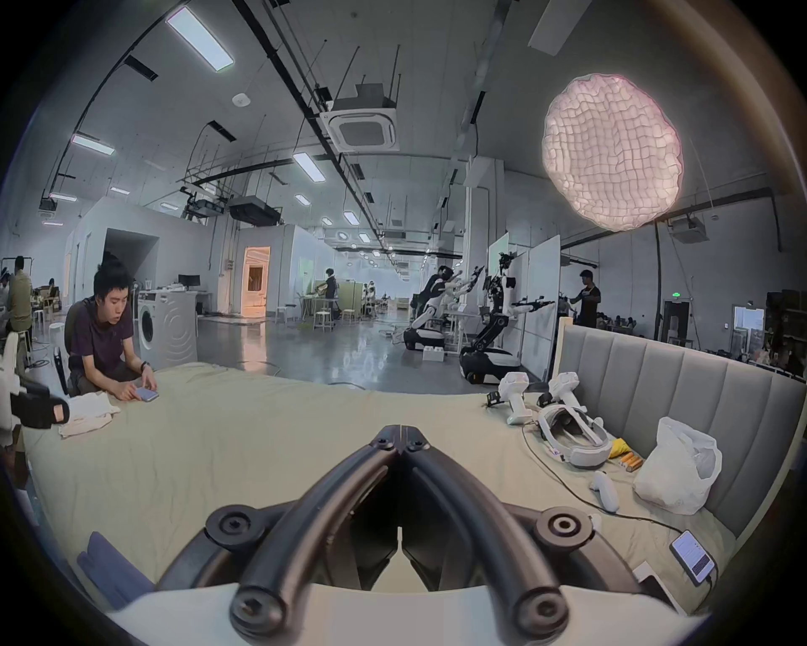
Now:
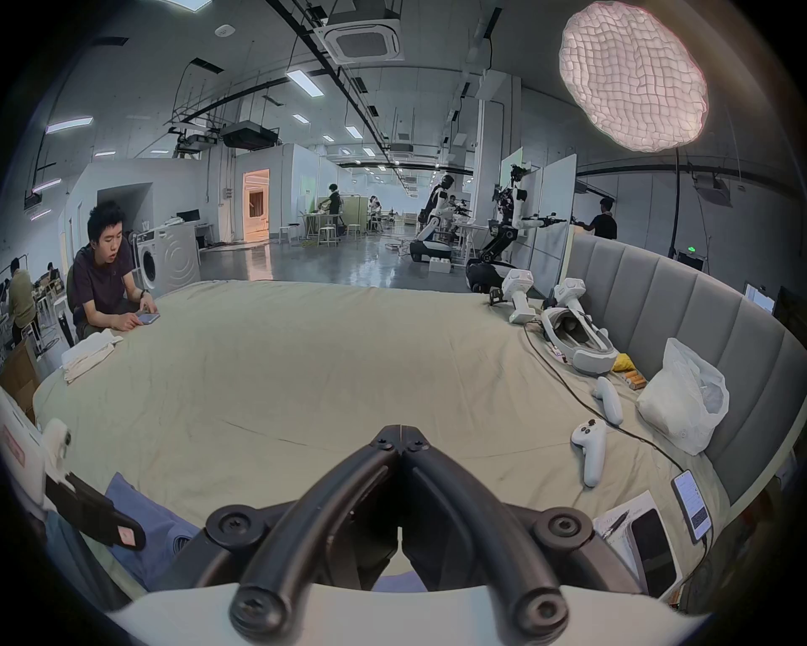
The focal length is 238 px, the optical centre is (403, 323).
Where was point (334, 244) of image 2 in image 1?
[329, 328]
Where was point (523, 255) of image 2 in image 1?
[515, 337]
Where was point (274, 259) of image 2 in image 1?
[269, 339]
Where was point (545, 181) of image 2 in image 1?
[531, 262]
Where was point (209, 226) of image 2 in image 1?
[209, 294]
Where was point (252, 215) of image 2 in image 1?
[251, 289]
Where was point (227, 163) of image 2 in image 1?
[231, 234]
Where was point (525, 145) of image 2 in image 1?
[510, 227]
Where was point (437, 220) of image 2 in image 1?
[433, 309]
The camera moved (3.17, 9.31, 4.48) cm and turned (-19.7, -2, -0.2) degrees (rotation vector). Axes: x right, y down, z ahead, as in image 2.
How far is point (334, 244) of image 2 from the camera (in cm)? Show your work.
In image 1: (329, 328)
Lens distortion: small
Without the rotation = (329, 328) rotated by (19.7, 2, 0.2) degrees = (334, 244)
Parallax in x = 334 - 334 = 0 px, too small to triangulate
Depth ≈ 520.6 cm
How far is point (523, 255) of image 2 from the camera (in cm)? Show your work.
In image 1: (515, 337)
Lens distortion: too large to triangulate
Depth ≈ 331.5 cm
